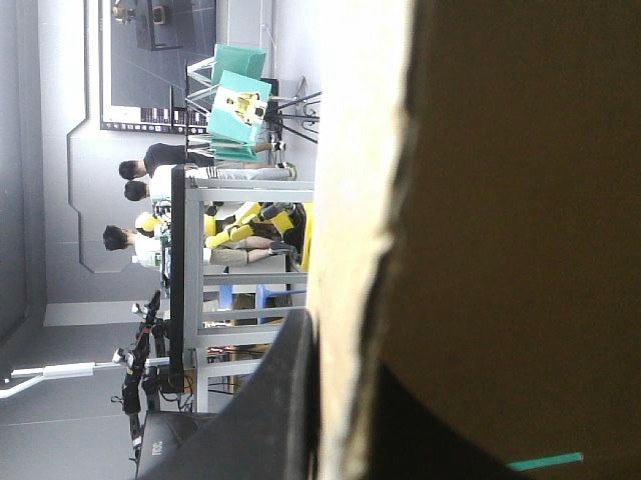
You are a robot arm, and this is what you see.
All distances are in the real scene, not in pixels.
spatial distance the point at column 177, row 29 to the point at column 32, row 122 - 1.82 m
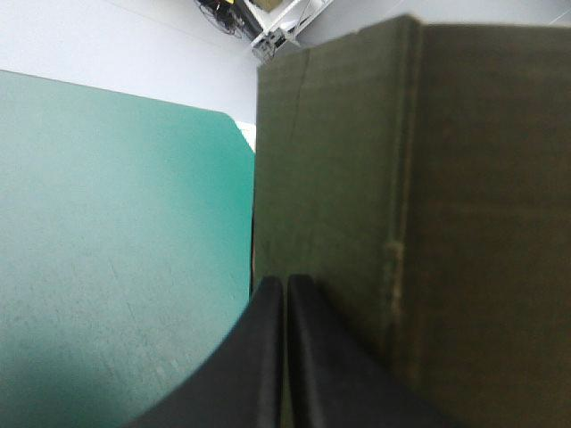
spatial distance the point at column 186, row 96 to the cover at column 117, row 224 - 0.46 m
